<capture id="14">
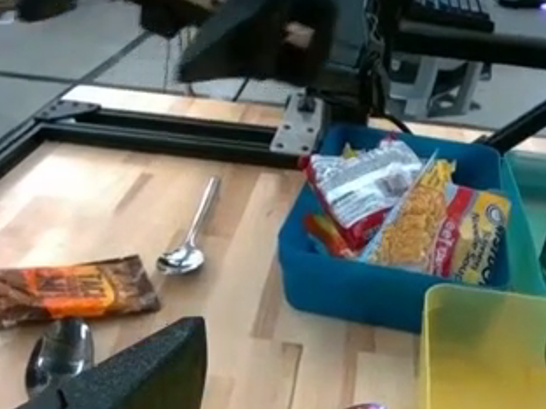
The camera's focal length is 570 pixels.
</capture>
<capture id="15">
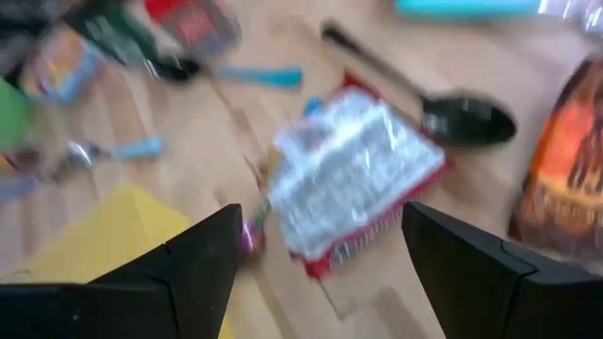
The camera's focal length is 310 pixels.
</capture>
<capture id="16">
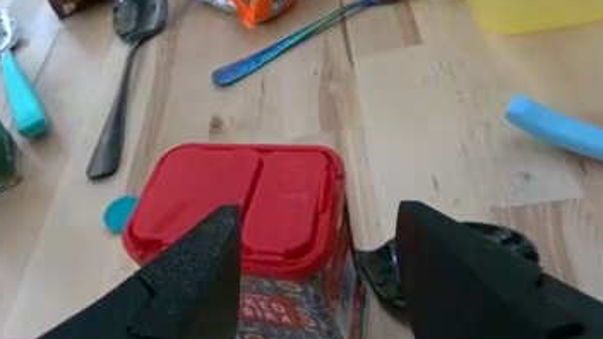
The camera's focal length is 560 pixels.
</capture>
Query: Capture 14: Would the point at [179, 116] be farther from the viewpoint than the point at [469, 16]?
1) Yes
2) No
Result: 2) No
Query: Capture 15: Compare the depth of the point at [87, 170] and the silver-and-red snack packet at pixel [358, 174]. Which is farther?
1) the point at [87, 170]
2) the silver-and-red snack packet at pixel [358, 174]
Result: 1) the point at [87, 170]
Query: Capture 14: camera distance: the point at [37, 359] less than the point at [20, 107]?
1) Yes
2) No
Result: 1) Yes
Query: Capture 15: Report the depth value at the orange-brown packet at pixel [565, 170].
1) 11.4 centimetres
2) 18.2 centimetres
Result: 2) 18.2 centimetres
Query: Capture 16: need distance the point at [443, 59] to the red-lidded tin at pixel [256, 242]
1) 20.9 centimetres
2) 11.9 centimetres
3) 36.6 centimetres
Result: 1) 20.9 centimetres
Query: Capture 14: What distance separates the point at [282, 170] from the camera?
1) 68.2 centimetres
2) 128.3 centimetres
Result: 1) 68.2 centimetres
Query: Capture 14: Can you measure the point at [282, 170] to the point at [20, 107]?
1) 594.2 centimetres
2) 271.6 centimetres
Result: 2) 271.6 centimetres
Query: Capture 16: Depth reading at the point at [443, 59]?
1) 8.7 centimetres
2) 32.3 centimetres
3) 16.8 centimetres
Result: 2) 32.3 centimetres
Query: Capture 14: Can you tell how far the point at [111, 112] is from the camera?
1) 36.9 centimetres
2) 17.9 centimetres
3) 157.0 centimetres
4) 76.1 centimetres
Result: 4) 76.1 centimetres
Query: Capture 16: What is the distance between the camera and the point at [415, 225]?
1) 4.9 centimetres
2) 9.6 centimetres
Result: 2) 9.6 centimetres
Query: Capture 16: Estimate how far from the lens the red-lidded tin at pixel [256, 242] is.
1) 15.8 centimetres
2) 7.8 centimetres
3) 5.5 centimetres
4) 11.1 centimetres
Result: 1) 15.8 centimetres
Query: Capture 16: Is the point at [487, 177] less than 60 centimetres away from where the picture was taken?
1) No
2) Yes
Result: 2) Yes
